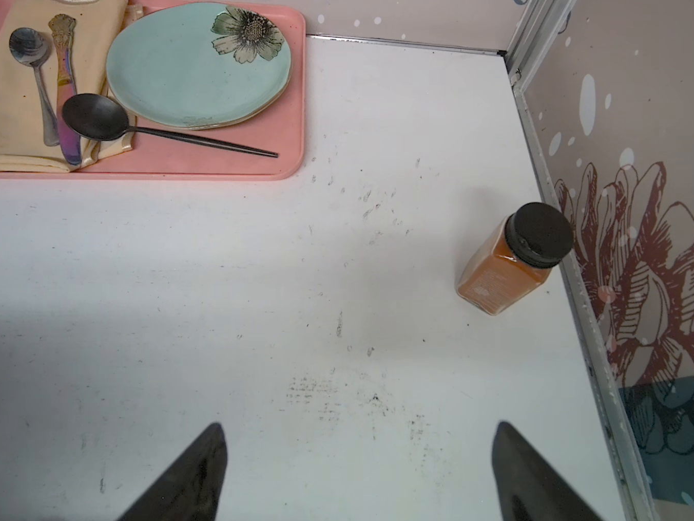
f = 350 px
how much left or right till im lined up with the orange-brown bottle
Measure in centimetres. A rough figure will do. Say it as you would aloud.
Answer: eleven centimetres right
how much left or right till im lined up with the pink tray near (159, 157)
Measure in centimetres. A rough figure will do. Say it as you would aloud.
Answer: twenty-one centimetres left
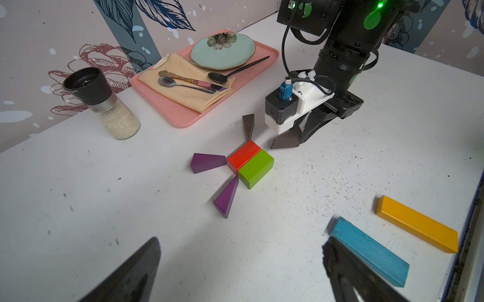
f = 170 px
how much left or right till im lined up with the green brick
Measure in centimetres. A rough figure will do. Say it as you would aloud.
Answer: two centimetres right
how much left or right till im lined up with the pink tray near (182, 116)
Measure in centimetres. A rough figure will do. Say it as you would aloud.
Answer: fourteen centimetres left
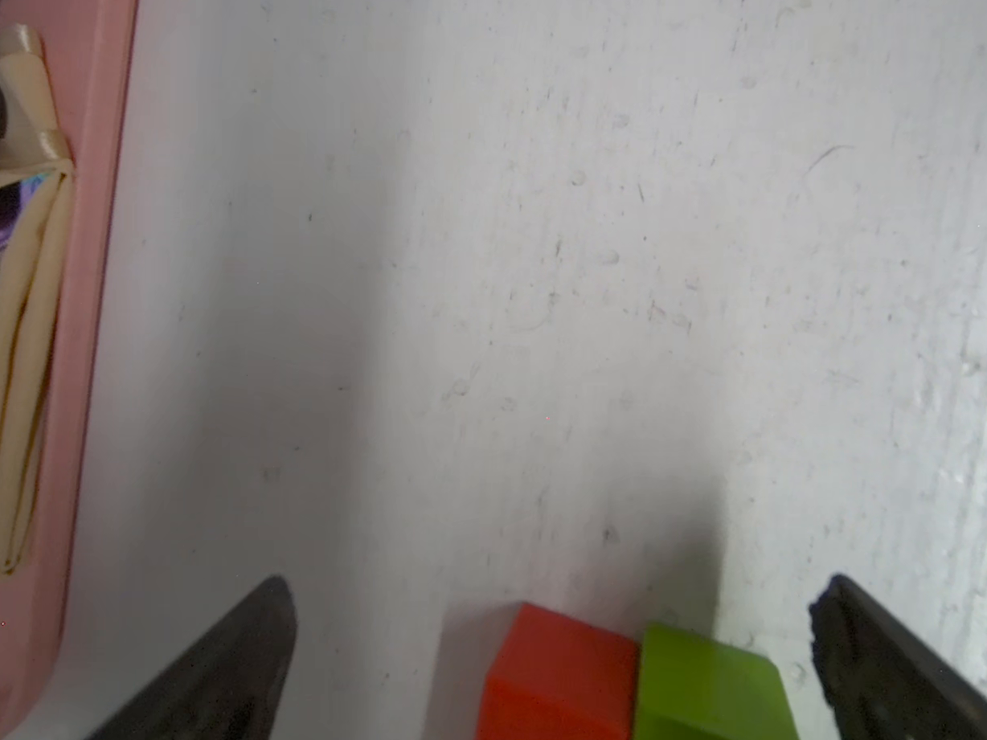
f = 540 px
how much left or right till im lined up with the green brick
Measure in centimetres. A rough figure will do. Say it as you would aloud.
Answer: three centimetres right
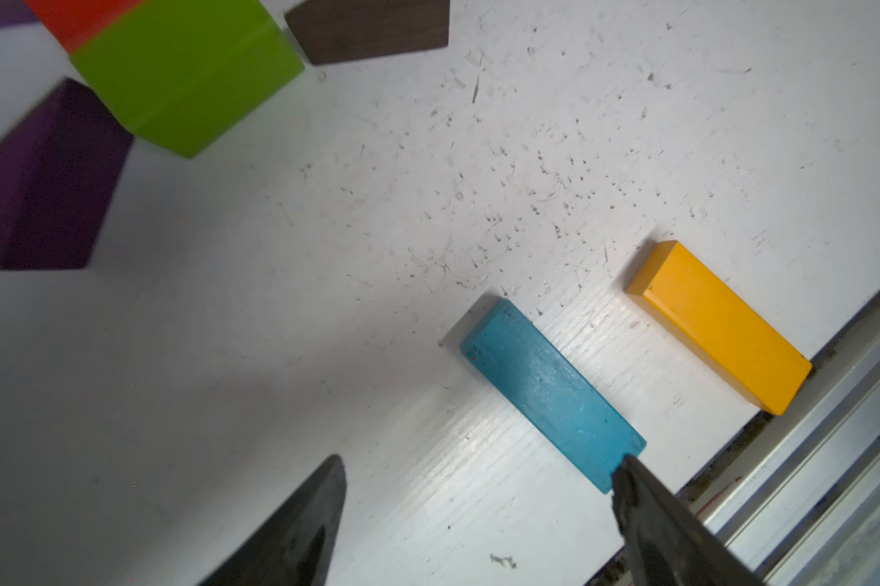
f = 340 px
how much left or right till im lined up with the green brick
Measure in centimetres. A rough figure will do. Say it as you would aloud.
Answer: ten centimetres left
